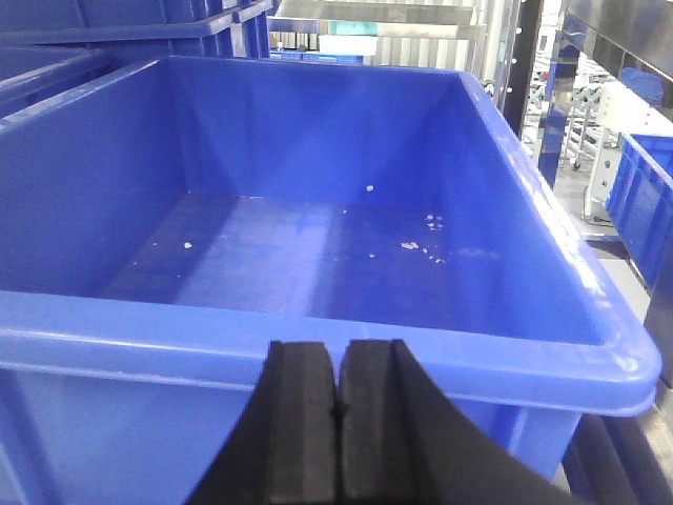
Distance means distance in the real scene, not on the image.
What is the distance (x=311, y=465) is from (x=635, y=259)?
99.5cm

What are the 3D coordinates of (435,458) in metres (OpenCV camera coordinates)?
(0.014, 0.031, 0.072)

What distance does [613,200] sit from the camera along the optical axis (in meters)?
1.035

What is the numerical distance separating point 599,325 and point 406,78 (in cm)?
43.4

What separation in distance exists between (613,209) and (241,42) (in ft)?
2.540

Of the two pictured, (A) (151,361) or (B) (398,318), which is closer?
(A) (151,361)

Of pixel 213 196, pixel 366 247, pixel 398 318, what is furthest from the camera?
pixel 213 196

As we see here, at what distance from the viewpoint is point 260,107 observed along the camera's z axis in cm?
60.0

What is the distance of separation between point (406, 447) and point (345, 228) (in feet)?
1.666

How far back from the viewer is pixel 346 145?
0.608 metres

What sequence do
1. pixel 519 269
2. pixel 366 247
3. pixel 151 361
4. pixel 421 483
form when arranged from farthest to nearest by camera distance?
pixel 366 247 → pixel 519 269 → pixel 151 361 → pixel 421 483

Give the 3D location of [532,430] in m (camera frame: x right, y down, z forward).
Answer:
(0.068, 0.069, 0.184)

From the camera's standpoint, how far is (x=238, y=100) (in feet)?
1.966

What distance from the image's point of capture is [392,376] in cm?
9.7

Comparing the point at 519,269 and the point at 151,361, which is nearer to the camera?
the point at 151,361

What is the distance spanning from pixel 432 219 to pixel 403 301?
6.58 inches

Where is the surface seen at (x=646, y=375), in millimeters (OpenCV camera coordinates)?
(97, 44, 165)

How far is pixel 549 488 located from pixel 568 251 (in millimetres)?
182

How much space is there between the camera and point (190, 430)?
0.197 metres

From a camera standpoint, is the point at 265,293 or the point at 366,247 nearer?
the point at 265,293

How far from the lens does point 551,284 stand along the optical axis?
234 mm

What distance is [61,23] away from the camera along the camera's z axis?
599mm

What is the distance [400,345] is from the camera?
10.7 centimetres
